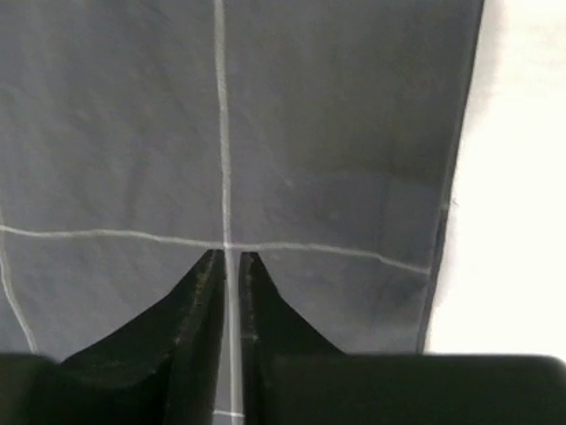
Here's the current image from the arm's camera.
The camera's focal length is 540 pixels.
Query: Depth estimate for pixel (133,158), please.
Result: 18.6 centimetres
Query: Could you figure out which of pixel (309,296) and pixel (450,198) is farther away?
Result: Pixel (309,296)
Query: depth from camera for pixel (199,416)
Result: 11.3 centimetres
